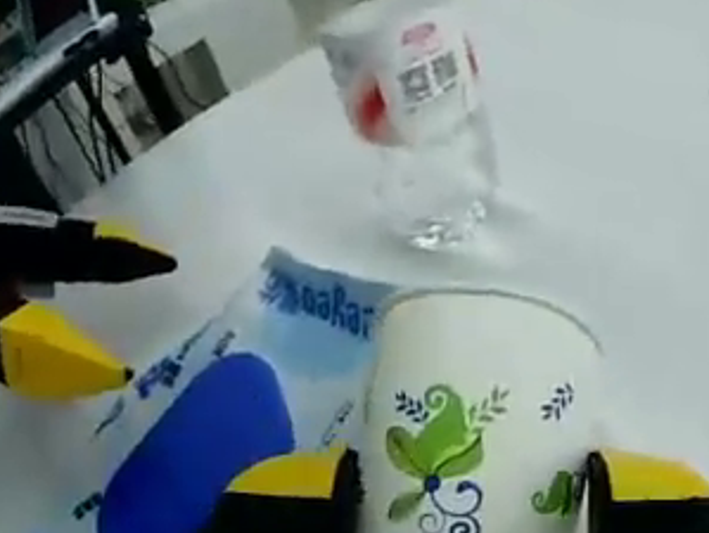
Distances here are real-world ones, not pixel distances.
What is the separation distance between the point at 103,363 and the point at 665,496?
160mm

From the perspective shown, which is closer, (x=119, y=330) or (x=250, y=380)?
(x=250, y=380)

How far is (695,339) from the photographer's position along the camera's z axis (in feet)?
0.492

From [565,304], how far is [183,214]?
28.2 cm

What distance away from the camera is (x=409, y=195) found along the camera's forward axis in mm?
214

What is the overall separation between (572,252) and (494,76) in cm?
20.5

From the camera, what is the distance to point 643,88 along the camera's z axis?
277mm

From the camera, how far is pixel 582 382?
4.28 inches

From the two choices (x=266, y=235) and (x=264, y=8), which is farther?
(x=264, y=8)

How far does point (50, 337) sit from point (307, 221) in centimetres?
17.5

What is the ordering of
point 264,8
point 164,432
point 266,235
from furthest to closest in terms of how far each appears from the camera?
point 264,8
point 266,235
point 164,432

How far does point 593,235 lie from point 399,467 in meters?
0.155

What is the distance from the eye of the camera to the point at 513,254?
0.709ft

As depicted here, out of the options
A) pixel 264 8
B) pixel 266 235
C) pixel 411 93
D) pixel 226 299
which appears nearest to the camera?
pixel 411 93

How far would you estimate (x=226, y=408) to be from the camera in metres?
0.196

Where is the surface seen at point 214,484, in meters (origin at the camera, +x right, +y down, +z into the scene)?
(-0.056, 0.081, 0.172)

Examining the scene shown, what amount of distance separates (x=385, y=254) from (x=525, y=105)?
154mm

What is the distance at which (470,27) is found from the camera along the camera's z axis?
1.506ft

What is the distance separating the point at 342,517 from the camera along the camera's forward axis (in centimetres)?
8.7

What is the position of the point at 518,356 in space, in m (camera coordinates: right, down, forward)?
(0.036, 0.021, 0.107)

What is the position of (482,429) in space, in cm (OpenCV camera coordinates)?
(2.6, 3.5, 10.0)

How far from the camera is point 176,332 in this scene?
0.263 metres

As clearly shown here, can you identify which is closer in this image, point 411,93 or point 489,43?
point 411,93
